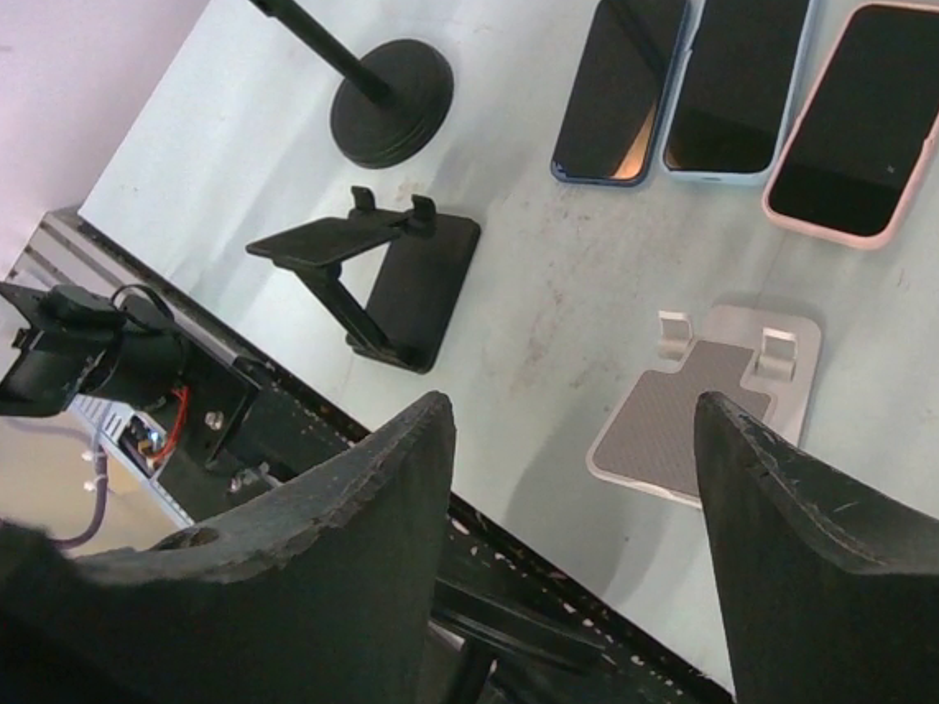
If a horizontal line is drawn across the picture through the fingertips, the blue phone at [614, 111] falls above it.
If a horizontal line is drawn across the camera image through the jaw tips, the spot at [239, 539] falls below it.
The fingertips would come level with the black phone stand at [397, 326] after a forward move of 9 inches.
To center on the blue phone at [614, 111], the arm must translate right.
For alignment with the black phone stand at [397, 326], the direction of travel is left.
